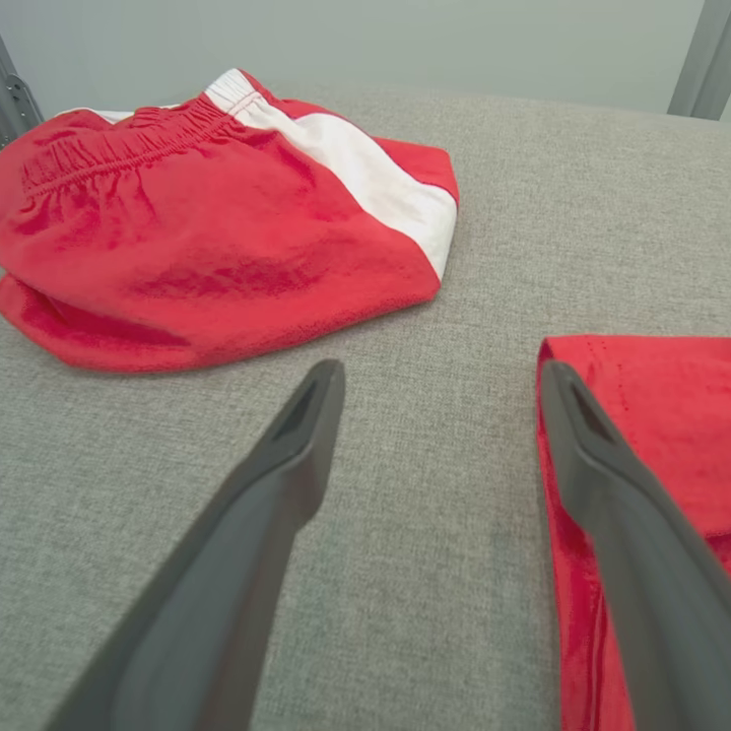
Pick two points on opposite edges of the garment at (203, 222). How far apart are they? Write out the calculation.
True size ≈ 17.5 cm
Opposite edges: (7, 273), (449, 160)
Size in pixels = √((449 − 7)² + (273 − 160)²) = 456 px
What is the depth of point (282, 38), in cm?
65.3
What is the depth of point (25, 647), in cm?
12.3
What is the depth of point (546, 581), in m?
0.14
